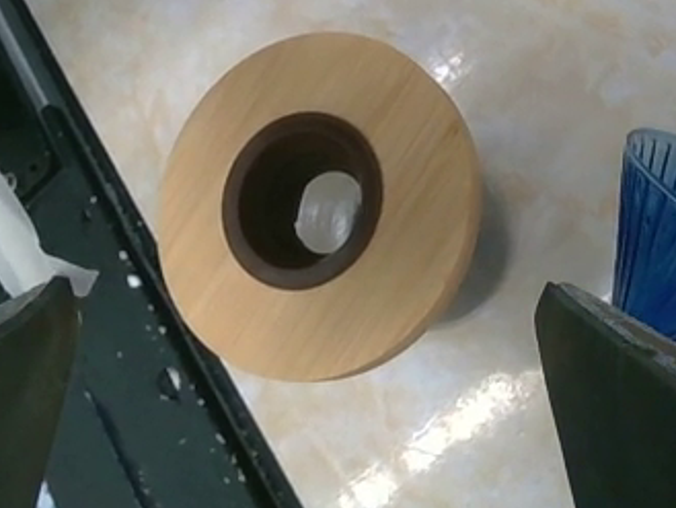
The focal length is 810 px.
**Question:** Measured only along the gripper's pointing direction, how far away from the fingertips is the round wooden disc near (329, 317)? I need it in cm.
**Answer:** Estimated 5.5 cm.

